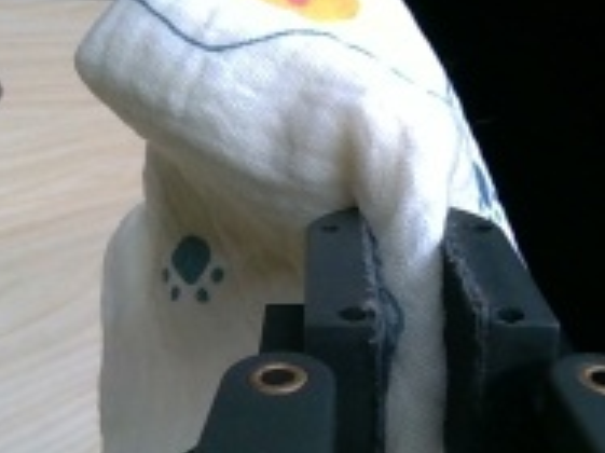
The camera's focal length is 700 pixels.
Determine whether the surface at 228,448 is located at a distance greater than 0.05 m from the camera. Reply YES or NO. -> YES
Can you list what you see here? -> I can see a cream cloth with printed designs, the dark jaws of a gripper, a pale wood-grain surface and a black area on the right.
Camera distance of the cloth seen at 250,43 in meters? Answer in a sentence. -> I'd estimate 0.113 m.
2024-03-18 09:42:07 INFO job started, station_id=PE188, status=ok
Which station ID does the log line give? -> The log line gives the station ID as PE188.
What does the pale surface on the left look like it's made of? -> It looks like light-coloured wood, or something with a wood-grain finish.
Camera-to-surface at 496,351 range in meters? Answer in a sentence. -> The camera is 0.076 m from the surface at 496,351.
How far from the cloth seen at 250,43 is the surface at 46,195 in meters? Tell me briefly. -> Around 0.292 m.
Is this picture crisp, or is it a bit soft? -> It's a bit soft and grainy, with fine details slightly blurred.
